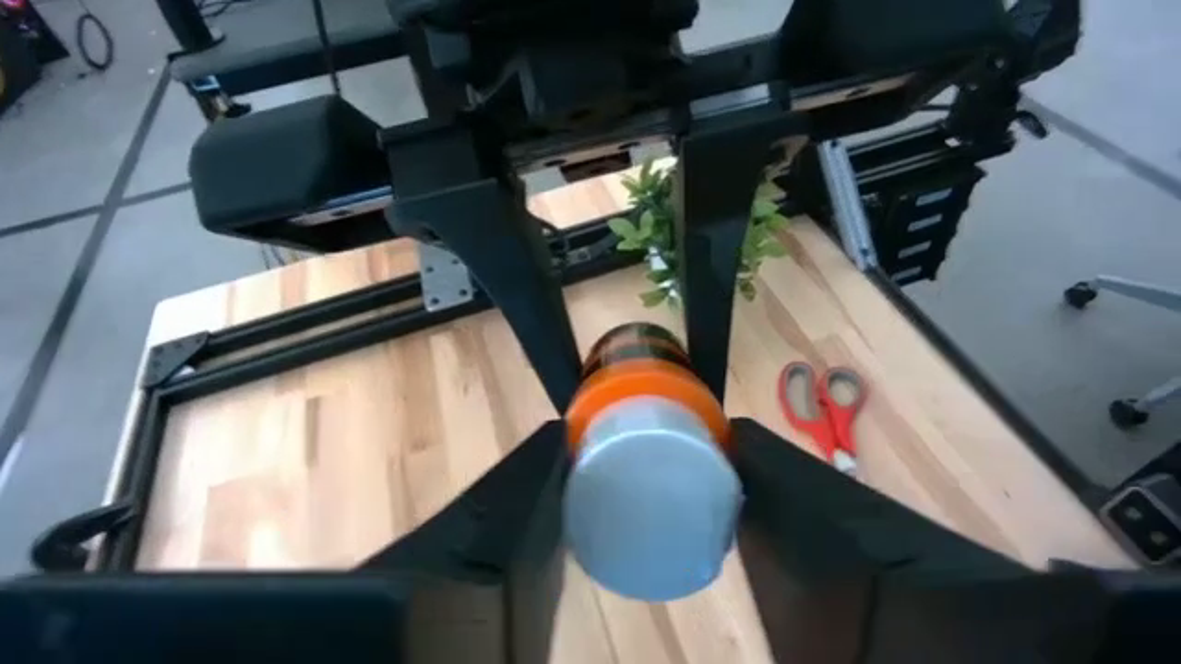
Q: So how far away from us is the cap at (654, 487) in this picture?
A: Close to 9 centimeters.
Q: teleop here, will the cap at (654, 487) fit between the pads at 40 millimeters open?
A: yes
